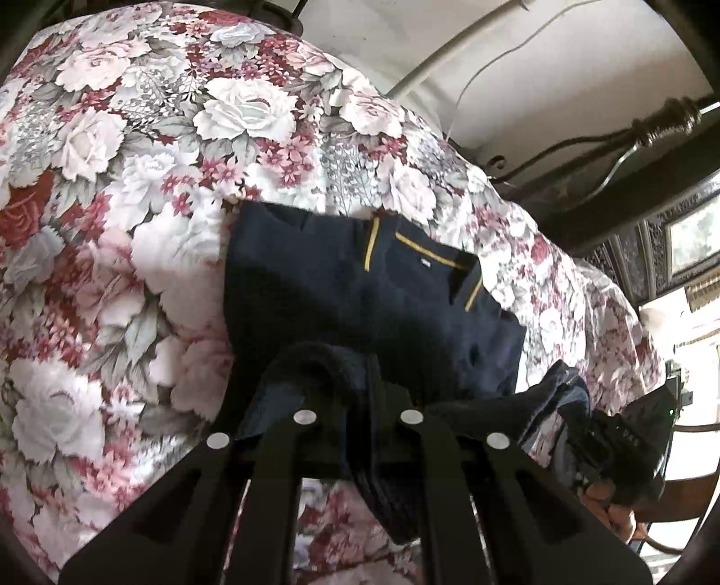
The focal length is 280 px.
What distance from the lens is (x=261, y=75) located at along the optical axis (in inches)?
7.98

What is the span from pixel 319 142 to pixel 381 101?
0.125 metres

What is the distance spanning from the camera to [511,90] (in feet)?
1.624

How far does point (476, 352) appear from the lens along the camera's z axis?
0.970ft

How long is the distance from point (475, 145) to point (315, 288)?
30.76 inches

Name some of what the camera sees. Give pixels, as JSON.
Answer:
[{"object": "rose-patterned floral bedspread", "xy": [112, 189]}]

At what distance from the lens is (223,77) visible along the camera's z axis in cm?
18.3

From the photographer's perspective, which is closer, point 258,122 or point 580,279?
point 258,122

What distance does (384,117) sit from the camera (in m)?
0.280

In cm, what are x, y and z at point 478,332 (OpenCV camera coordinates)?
(14.2, 4.2, 30.3)

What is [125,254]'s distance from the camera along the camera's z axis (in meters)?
0.144

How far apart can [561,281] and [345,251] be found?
0.464 m

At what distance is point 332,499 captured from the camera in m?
0.188

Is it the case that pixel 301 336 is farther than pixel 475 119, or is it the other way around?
pixel 475 119

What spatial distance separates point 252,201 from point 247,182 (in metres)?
0.028

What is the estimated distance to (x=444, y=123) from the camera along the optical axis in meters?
0.666

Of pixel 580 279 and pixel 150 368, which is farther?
pixel 580 279

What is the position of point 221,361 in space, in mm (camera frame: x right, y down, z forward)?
(-98, 46, 180)
